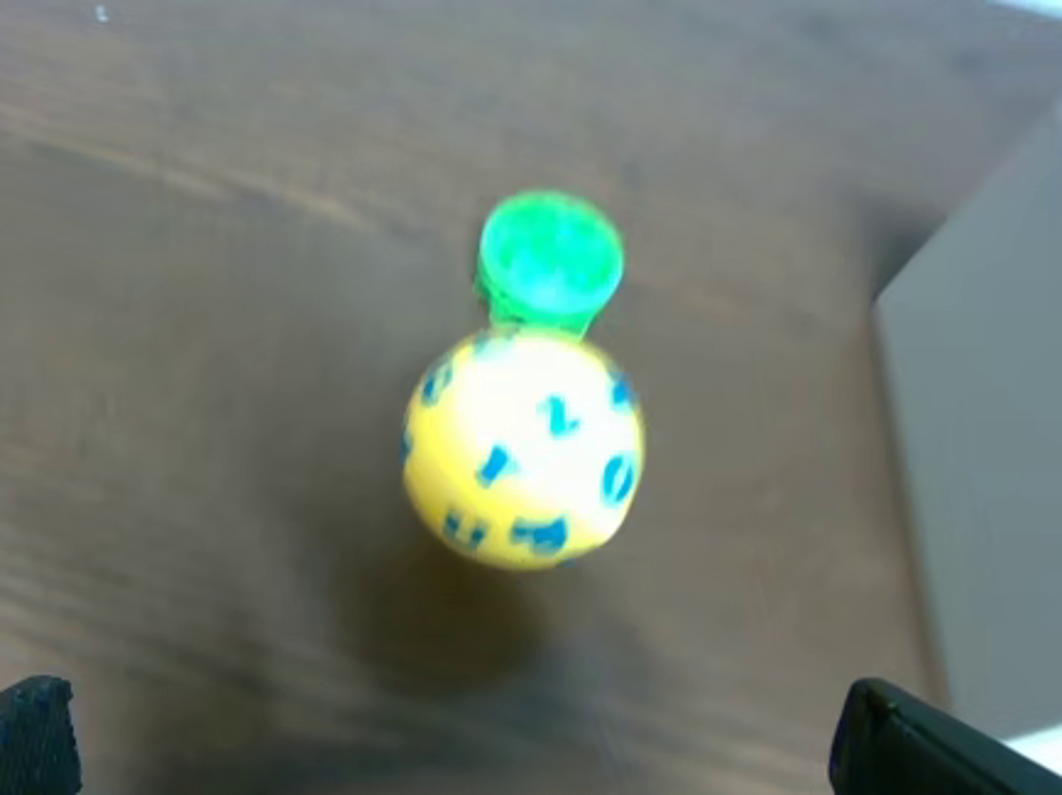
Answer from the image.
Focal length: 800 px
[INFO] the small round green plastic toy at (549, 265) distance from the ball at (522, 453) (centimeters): 11.1
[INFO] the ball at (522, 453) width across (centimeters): 6.2
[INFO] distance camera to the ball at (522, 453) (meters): 0.191
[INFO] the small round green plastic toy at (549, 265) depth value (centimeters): 27.8
